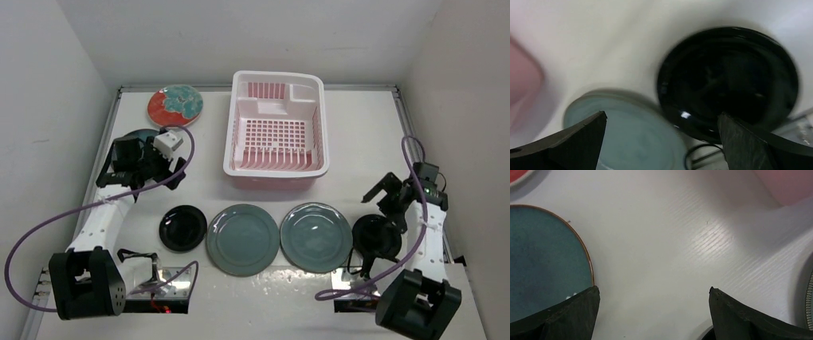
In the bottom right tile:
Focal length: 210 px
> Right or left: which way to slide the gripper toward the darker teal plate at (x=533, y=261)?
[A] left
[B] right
A
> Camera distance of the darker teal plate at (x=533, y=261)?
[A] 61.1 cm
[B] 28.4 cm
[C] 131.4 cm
B
